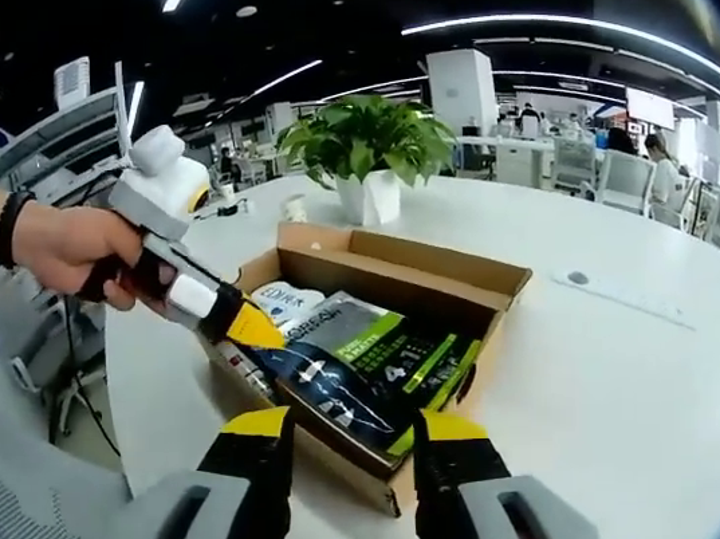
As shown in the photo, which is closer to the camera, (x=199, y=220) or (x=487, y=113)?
(x=199, y=220)

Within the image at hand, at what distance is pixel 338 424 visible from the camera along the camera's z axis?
0.502 feet

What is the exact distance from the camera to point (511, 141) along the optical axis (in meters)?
2.614

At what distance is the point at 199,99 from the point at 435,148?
20.120ft

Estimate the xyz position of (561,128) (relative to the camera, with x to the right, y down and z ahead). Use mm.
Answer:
(4028, -2867, 4081)

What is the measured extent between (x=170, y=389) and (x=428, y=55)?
234.61 inches

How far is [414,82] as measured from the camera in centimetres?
497.5

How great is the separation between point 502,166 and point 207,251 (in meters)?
2.968

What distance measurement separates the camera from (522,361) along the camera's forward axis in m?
0.249

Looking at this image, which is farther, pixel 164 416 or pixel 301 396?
pixel 164 416

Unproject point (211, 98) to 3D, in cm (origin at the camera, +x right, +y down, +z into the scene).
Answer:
(-308.5, -364.3, 455.3)

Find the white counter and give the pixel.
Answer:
[633,377]

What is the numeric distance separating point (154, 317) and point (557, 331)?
63.3cm

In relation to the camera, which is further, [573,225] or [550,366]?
[573,225]

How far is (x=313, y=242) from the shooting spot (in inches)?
16.66

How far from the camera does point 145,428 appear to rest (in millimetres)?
211

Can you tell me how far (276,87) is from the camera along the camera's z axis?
16.782 ft

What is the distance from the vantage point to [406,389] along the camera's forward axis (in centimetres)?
17.4
